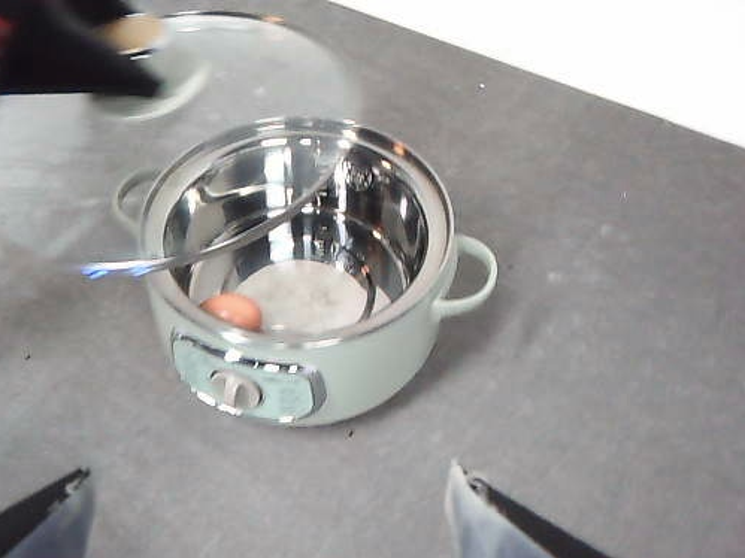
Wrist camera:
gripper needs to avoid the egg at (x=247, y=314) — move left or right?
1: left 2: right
2
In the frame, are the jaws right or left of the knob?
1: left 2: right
2
